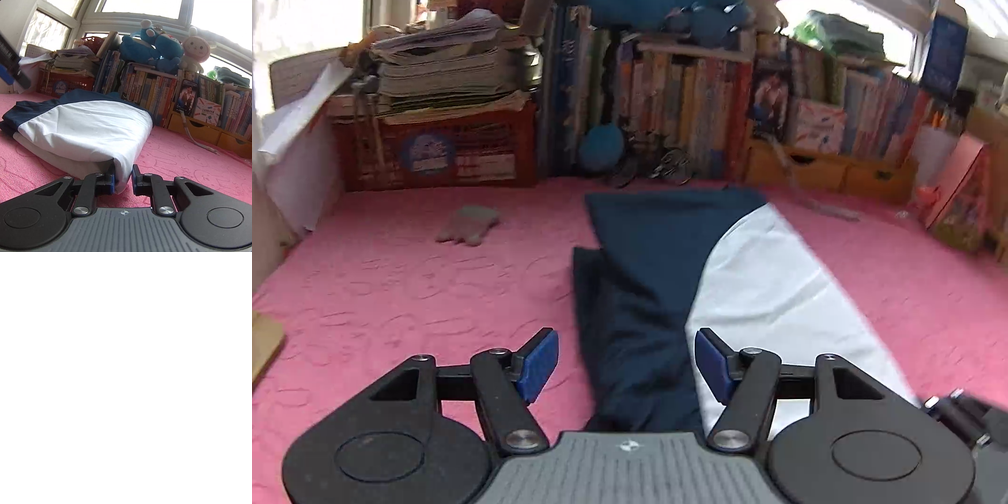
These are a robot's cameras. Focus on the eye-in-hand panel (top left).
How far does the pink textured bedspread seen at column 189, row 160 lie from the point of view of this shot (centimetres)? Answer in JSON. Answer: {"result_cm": 31.1}
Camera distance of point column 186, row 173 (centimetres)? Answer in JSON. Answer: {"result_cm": 23.8}
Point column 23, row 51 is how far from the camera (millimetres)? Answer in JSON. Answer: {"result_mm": 557}
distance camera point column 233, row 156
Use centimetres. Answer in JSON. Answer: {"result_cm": 45.9}
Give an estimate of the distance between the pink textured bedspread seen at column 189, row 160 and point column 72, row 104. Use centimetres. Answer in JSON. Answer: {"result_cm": 27.8}
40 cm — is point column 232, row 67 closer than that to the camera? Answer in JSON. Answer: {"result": false}
